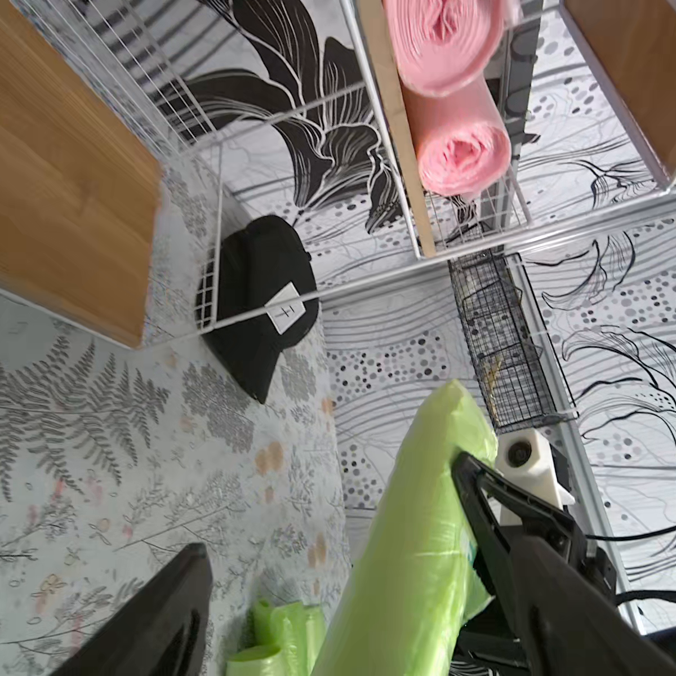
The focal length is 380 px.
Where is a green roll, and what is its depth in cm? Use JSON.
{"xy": [397, 621], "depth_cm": 15.4}
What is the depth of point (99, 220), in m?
0.296
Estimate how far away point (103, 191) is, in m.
0.307
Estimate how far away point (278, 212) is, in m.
0.639
